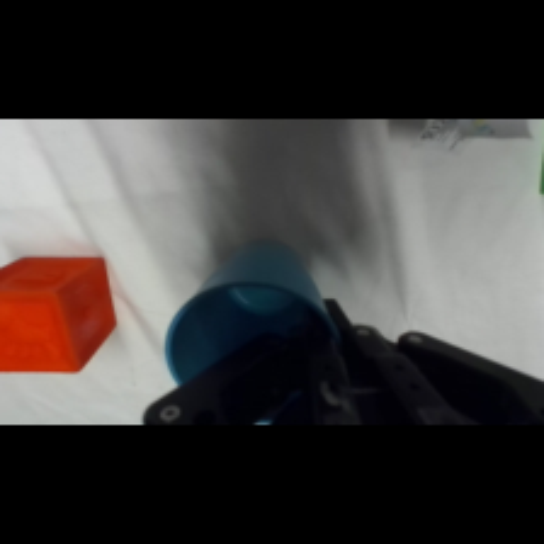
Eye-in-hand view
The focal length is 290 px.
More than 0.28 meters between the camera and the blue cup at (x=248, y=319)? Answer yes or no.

no

